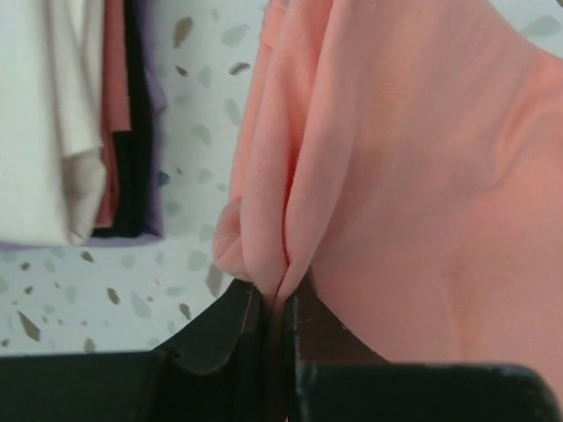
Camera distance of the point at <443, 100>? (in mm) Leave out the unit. 144
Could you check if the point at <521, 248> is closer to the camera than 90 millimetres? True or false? False
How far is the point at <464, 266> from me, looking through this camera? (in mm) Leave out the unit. 161
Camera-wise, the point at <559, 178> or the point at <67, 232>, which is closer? point at <559, 178>
